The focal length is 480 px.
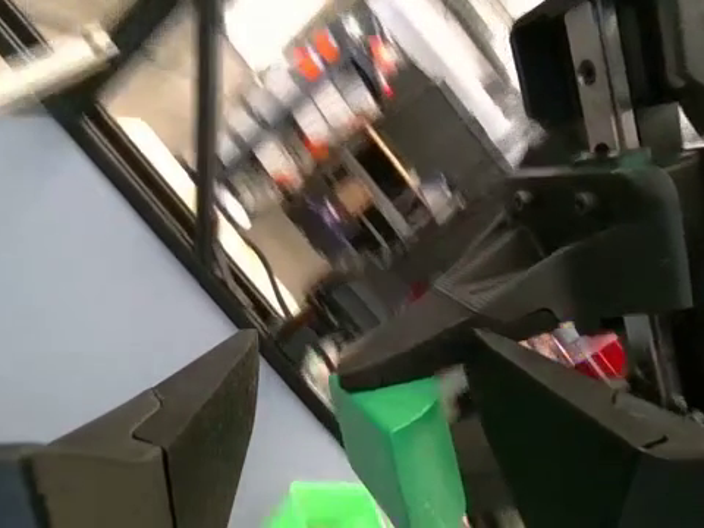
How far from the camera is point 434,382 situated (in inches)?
4.58

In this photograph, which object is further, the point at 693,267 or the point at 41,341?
the point at 41,341

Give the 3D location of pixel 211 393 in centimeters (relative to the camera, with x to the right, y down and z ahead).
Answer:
(-2.1, 2.0, 7.1)

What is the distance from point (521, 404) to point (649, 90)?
0.084 meters

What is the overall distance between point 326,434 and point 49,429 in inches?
12.00

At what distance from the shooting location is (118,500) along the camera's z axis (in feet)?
0.147

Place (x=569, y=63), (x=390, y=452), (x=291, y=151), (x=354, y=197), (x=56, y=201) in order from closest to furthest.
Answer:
(x=390, y=452), (x=569, y=63), (x=56, y=201), (x=291, y=151), (x=354, y=197)

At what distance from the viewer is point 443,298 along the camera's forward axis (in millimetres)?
118

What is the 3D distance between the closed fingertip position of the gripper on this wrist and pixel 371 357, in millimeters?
7

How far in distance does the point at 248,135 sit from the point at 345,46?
2.617ft

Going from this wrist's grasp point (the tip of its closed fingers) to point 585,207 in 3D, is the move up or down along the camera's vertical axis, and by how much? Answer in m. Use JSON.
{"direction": "up", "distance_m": 0.032}

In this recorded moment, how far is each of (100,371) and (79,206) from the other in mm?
187

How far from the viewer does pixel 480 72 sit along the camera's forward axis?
10.792ft

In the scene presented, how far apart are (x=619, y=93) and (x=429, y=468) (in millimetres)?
100

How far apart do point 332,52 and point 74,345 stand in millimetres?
2788

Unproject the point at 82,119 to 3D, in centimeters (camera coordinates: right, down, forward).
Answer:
(-29.3, -15.7, 49.3)

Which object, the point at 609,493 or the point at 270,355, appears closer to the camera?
the point at 609,493

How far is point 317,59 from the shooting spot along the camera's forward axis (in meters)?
2.772

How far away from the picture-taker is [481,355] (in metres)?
0.101

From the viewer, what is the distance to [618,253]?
4.50 inches

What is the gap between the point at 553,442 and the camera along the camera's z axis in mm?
76

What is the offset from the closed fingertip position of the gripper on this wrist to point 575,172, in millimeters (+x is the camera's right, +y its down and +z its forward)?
(51, -41, 8)

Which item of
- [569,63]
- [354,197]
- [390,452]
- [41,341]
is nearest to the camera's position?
[390,452]

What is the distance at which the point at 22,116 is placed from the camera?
44.8 centimetres

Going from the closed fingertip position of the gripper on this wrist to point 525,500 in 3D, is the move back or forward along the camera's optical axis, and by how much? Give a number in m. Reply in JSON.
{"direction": "back", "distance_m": 0.026}

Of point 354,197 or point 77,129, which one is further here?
point 354,197

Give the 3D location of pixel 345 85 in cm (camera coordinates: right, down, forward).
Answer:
(-4.5, -108.8, 288.6)
